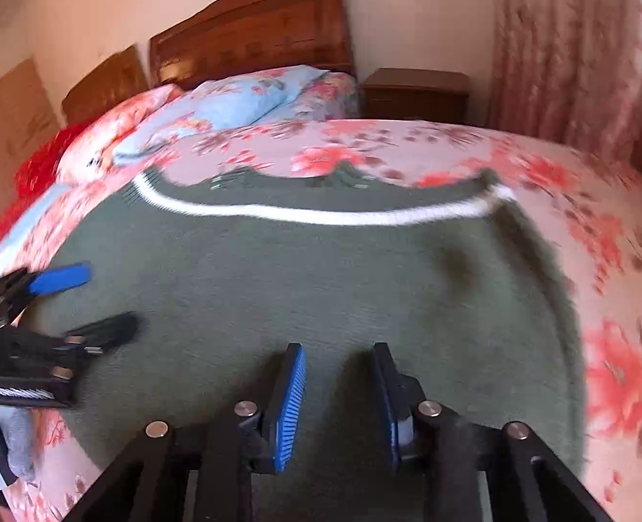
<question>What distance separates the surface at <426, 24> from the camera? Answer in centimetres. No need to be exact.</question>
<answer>Looks like 106 centimetres.</answer>
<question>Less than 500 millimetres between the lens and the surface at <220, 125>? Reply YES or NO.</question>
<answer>NO</answer>
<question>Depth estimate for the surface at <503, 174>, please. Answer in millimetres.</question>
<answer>I'd say 234 millimetres.</answer>
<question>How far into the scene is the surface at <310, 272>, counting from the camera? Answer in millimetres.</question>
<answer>The depth is 164 millimetres.</answer>
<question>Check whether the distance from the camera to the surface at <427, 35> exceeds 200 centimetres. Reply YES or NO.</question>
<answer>NO</answer>
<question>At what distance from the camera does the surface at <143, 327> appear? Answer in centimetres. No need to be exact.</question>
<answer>Looks like 16 centimetres.</answer>
